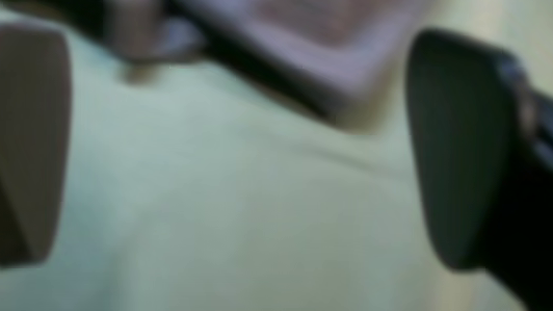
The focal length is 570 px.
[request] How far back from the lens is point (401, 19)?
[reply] 271 mm.
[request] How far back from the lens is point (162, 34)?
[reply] 270 mm.
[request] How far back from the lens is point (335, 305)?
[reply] 220 mm.
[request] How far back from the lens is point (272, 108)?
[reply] 254 mm.
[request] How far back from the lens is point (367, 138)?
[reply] 248 mm.
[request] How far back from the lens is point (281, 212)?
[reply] 236 mm.
